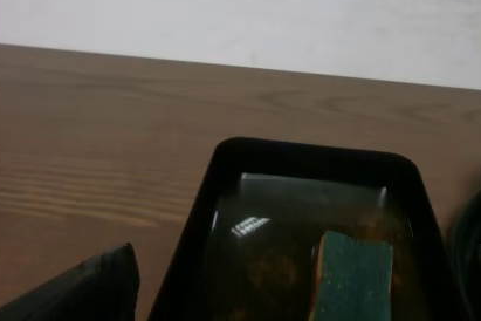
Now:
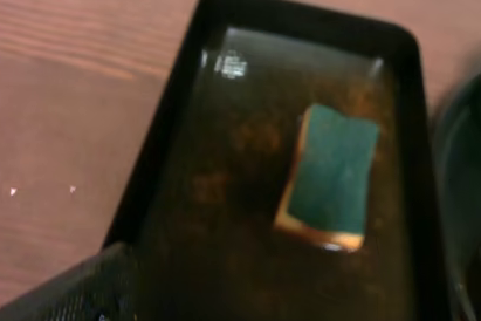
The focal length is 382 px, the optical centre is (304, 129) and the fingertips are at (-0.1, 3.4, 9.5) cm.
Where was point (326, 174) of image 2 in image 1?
[347, 299]
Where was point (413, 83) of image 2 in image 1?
[421, 206]
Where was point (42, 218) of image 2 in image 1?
out of view
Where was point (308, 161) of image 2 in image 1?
[327, 287]
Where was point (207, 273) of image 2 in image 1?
out of view
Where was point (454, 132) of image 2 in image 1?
[471, 249]
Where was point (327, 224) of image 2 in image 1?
out of view
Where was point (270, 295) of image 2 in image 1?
out of view
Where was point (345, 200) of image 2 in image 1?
out of view
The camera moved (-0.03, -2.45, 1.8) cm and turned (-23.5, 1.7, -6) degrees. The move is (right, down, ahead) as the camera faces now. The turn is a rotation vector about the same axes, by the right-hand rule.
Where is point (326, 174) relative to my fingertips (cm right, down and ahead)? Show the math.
Match in image 1: (347, 299)
Lens distortion: small
With the camera's turn undone = (347, 299) rotated by (23.5, -1.7, 6) degrees = (324, 135)
Disparity in y = 135 − 174 = -39 px
Pixels from centre = 135 − 129 = 6 px
Depth = (focal length × move down − pixels from centre × move ahead) / disparity = (382 × (-2.45) − 6 × 1.8) / (-39) = (-935.9 − 10.8) / (-39) = -946.7 / (-39) = 24.3 cm
Right of the camera = (x − centre x) × depth / focal length = (326 − 304) × 24.3 / 382 = 1.4 cm
Down from the camera = (y − centre y) × depth / focal length = (174 − 129) × 24.3 / 382 = 2.9 cm
From the fingertips = (right, down, depth) − fingertips = (1.4, 2.9, 24.3) − (-0.1, 3.4, 9.5) = (1.5, -0.5, 14.8) cm
Would the fingertips close on that exact spot? no
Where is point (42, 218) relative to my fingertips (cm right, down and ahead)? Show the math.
Match in image 1: out of view, so can't triangulate
Depth ≈ 22.3 cm
Right of the camera ≈ -15.5 cm
Down from the camera ≈ 5.3 cm
From the fingertips = (right, down, depth) − fingertips = (-15.5, 5.3, 22.3) − (-0.1, 3.4, 9.5) = (-15.4, 1.9, 12.8) cm
Would the fingertips close on that exact spot? no
